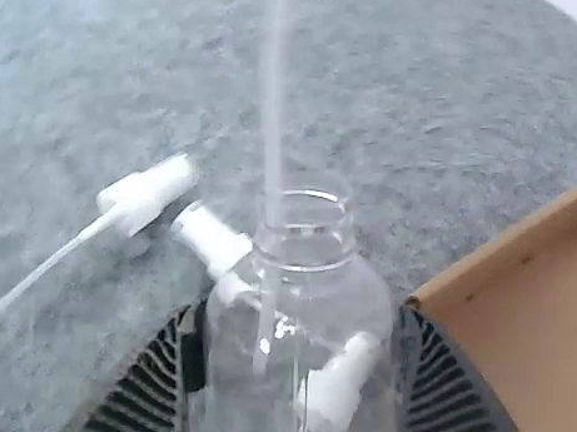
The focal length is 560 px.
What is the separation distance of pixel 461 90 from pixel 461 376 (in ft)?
1.161

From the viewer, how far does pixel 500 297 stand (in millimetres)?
314

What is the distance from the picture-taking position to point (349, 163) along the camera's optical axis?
1.179 ft

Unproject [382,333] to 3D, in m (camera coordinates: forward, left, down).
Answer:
(0.124, -0.021, 0.026)

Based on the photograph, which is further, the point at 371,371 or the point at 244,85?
the point at 244,85

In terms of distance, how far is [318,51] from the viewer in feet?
1.368

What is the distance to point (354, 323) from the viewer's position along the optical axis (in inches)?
4.83

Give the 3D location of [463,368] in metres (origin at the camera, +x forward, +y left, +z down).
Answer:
(0.104, -0.033, 0.029)

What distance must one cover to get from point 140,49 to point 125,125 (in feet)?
0.246

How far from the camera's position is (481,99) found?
416 mm

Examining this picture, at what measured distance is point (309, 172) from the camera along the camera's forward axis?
0.350m

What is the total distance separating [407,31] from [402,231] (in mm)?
198

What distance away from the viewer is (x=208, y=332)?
12.3 centimetres

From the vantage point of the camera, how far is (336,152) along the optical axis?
363 millimetres

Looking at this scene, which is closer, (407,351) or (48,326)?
(407,351)

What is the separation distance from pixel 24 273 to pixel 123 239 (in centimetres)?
4.6

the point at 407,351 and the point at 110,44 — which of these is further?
the point at 110,44

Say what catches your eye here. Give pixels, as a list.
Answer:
- clear bottle (293, 334)
